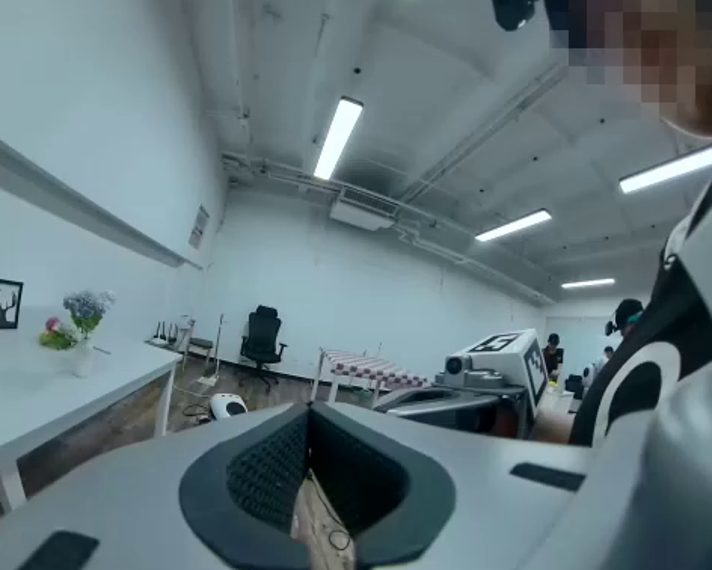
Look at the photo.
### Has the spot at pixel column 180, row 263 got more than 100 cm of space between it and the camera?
Yes

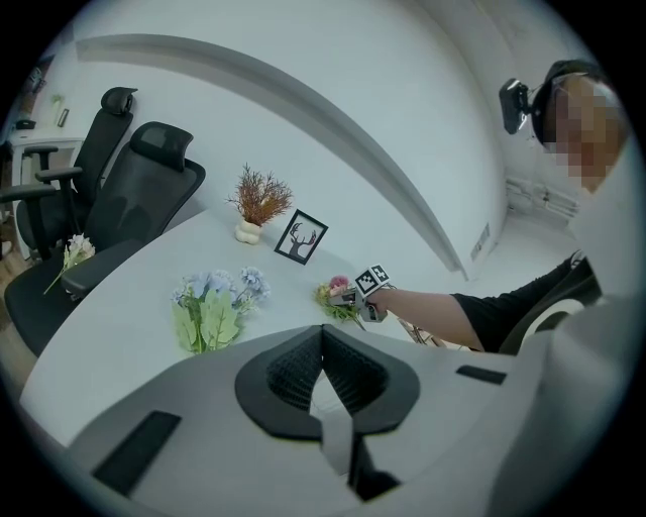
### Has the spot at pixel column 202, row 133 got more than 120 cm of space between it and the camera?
No

